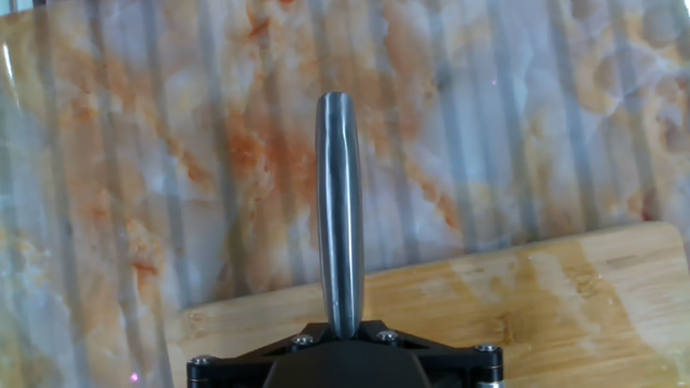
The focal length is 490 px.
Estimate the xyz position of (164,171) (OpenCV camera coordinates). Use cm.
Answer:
(-13.1, -2.1, 34.6)

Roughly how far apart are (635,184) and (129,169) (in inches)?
13.66

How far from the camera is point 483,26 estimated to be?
0.335 m

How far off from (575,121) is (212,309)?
272 mm

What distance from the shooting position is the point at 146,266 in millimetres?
344

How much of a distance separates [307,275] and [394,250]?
0.062m

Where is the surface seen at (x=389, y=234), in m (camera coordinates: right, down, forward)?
(0.028, 0.023, 0.334)

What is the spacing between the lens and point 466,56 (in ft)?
1.099

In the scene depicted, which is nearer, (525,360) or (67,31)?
(525,360)

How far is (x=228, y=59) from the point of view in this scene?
0.347 m

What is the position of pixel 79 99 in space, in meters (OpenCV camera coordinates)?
(-0.195, -0.073, 0.353)

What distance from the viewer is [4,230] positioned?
0.352 m

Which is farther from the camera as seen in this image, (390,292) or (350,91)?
(350,91)

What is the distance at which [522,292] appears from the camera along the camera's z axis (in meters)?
0.309

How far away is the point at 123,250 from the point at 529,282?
277 mm

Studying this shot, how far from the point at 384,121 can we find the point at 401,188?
0.048 metres

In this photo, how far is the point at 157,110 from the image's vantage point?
349mm

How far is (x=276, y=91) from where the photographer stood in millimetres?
343

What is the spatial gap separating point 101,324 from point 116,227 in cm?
6.9

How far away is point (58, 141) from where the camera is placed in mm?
353

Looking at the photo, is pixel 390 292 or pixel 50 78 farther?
pixel 50 78
